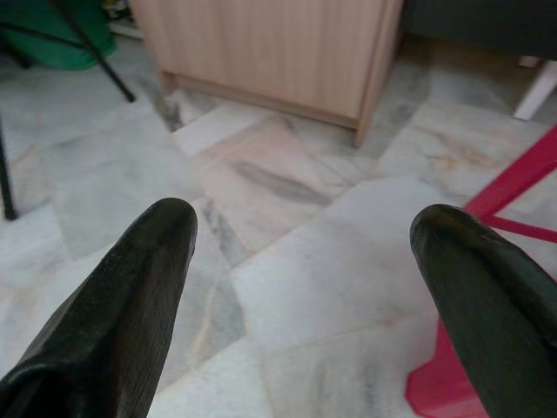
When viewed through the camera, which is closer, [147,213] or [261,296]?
[147,213]

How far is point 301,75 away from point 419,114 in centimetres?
36.4

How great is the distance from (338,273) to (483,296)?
25.14 inches

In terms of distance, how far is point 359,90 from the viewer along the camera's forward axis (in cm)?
73.9

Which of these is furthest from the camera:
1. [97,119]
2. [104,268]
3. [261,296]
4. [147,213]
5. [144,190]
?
[97,119]

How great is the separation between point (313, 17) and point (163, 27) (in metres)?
0.376

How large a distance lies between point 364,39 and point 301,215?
1.206 feet

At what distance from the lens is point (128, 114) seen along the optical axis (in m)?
0.950

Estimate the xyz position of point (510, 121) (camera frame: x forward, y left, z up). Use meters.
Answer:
(0.906, -0.598, 0.227)

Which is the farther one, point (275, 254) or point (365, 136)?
point (365, 136)

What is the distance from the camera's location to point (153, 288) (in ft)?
0.229

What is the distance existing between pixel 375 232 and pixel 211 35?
22.05 inches

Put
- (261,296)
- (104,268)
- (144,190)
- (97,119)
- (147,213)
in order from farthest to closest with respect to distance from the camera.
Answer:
(97,119) > (144,190) > (261,296) > (147,213) > (104,268)

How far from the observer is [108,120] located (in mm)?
940

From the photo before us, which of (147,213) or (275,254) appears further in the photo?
(275,254)

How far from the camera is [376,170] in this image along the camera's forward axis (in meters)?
0.836

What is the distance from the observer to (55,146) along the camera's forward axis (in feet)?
2.939

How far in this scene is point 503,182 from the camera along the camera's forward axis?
48.0 centimetres

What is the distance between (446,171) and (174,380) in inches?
28.64

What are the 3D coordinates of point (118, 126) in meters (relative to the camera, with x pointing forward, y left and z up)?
(0.927, 0.429, 0.217)

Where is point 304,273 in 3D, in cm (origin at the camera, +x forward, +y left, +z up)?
(69.6, -4.6, -12.9)

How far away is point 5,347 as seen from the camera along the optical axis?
63.3 cm

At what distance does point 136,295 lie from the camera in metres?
0.062
